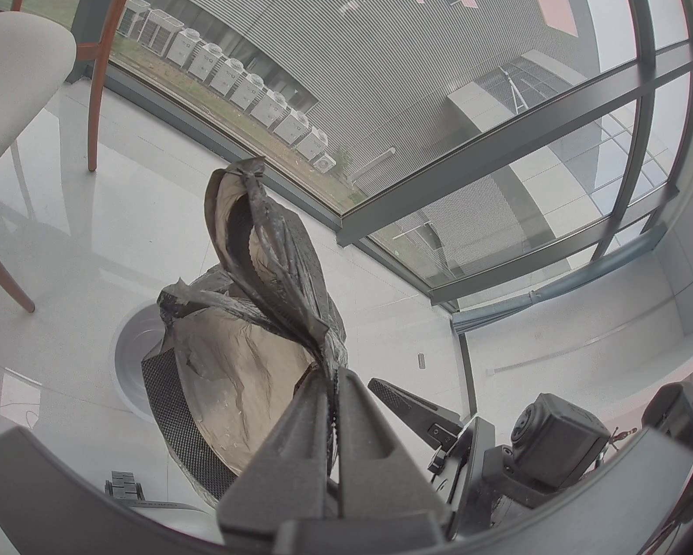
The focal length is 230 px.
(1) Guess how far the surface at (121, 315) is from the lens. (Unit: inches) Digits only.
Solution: 15.1
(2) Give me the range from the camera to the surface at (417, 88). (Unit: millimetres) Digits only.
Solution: 649
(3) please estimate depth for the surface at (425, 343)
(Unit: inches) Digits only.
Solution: 71.0
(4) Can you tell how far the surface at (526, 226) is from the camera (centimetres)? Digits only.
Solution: 137.9
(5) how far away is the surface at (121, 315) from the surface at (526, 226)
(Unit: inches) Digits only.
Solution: 83.7
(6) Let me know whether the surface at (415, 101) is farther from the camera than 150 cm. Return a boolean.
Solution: false
